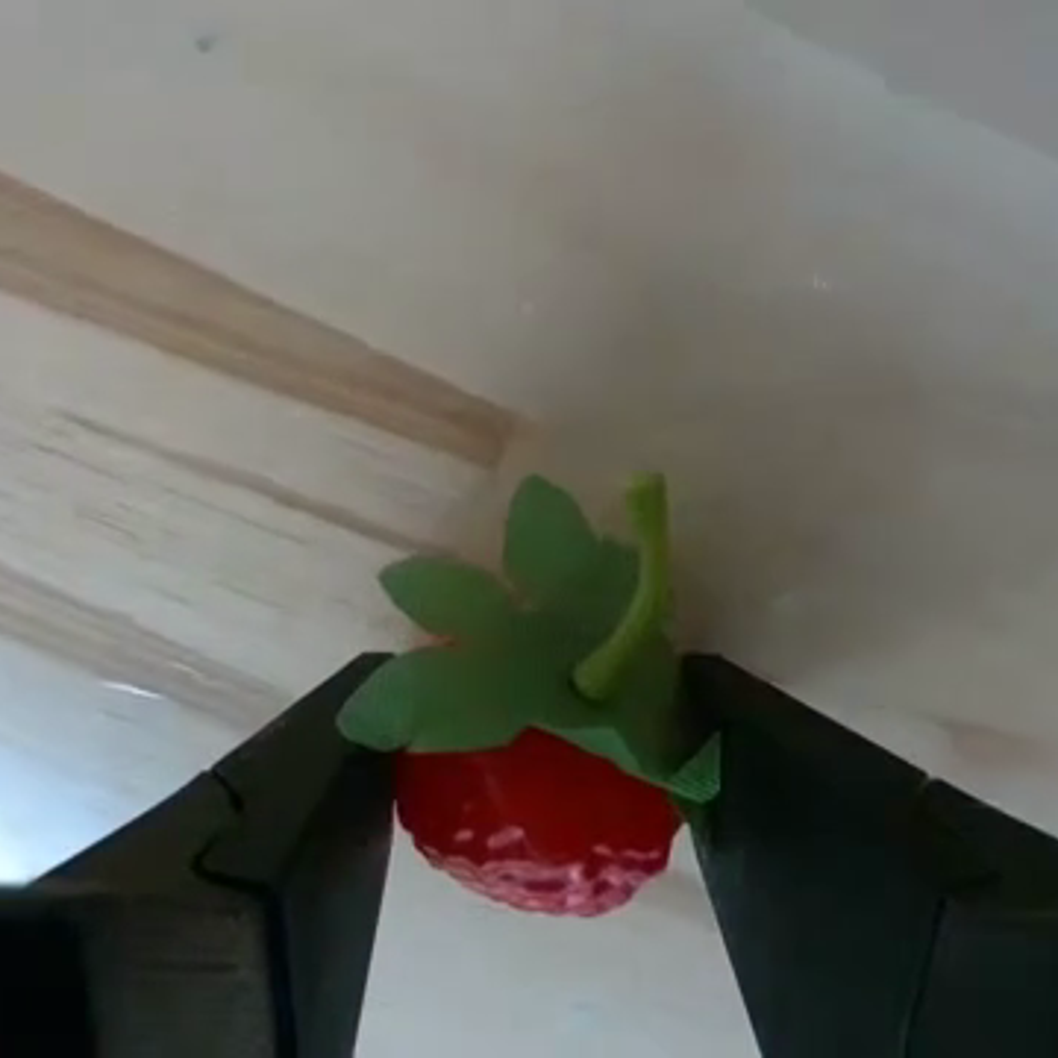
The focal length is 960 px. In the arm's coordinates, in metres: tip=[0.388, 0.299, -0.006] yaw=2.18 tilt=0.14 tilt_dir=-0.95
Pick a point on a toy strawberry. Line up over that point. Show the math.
Toy strawberry: at (556, 759)
Where the gripper would land: (556, 704)
Gap right in the image ≈ 0.001 m
Gap up in the image ≈ 0.003 m
Image right, in the arm's axes = (cos(yaw), sin(yaw)) = (cos(2.18), sin(2.18)) = (-0.572, 0.820)
Image up, in the arm's axes = (-sin(yaw), cos(yaw)) = (-0.820, -0.572)
Move = gap right × image right + gap up × image up = 0.001 × (-0.572, 0.820) + 0.003 × (-0.820, -0.572) = (-0.003, -0.001) m
New position = tip + move = (0.388, 0.299) + (-0.003, -0.001) = (0.385, 0.298) m
Length of the move = √((-0.003)² + (-0.001)²) = 0.003 m
Lined up before the move (within 0.02 m)? 0.003 < 0.02, so yes
